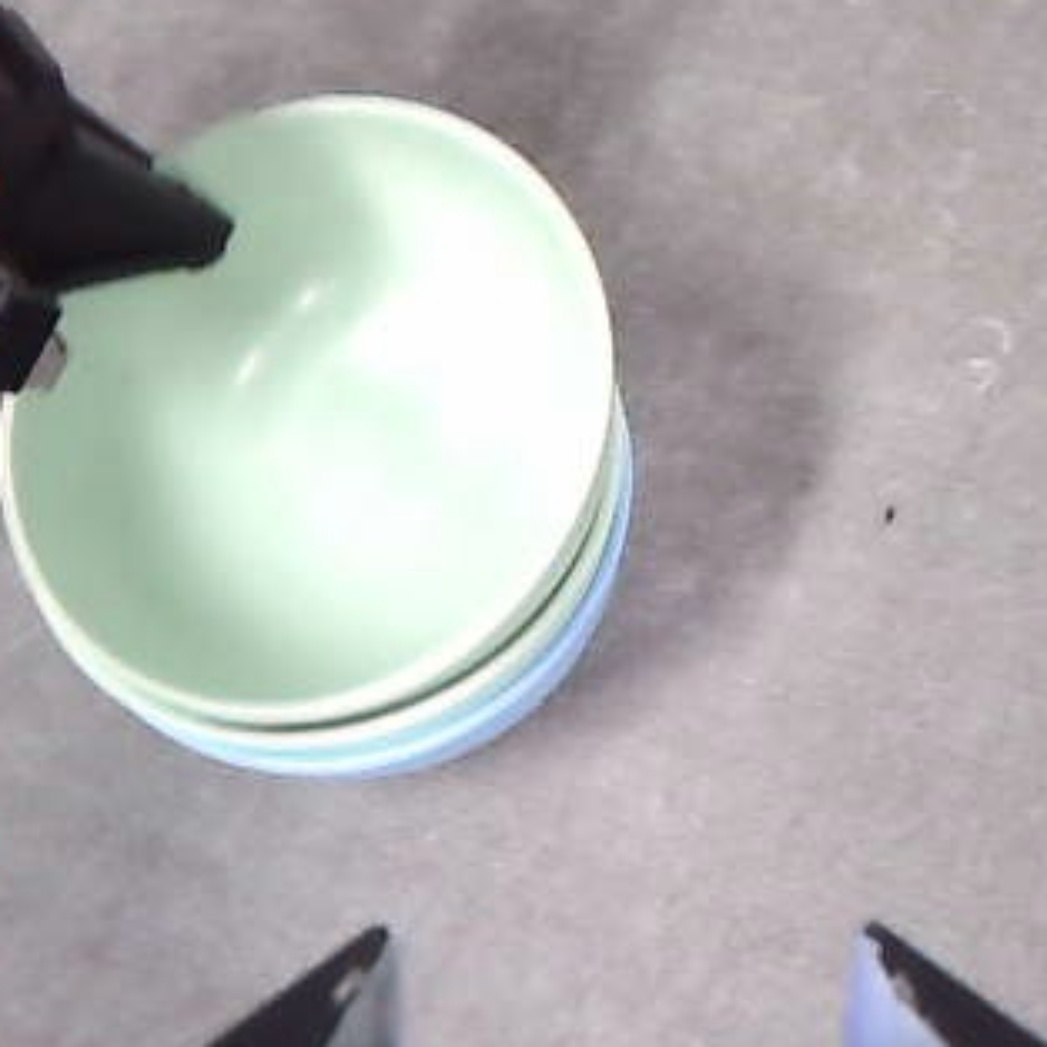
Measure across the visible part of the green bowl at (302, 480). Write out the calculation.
Physical span: about 13.9 cm
Edge pixels: (161, 704), (490, 137)
Span in the image = sqrt((490 - 161)^2 + (704 - 137)^2) = 656 px
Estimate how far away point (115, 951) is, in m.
0.376
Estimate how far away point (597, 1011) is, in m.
0.352
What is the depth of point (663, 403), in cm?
40.6
